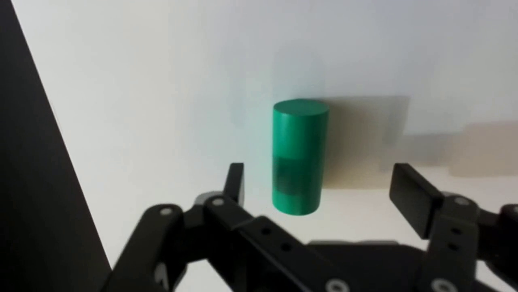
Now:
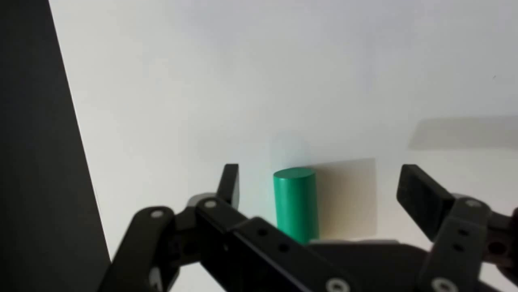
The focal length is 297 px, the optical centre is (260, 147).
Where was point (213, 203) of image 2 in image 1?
on the gripper
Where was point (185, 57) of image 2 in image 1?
out of view
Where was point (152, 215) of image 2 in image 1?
on the gripper
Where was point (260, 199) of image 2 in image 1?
[254, 135]
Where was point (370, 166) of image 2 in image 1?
[400, 106]
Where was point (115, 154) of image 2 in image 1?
[64, 61]
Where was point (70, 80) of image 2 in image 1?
out of view
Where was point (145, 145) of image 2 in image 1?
[103, 52]
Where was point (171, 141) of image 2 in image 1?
[139, 50]
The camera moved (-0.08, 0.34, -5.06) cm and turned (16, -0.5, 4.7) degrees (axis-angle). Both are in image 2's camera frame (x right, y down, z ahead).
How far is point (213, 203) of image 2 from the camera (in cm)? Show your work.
Same point in image 1: it moves with the camera, so can't triangulate
Estimated depth ≈ 11.7 cm
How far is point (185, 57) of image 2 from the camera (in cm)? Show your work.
Same point in image 1: out of view, so can't triangulate
Estimated depth ≈ 20.7 cm
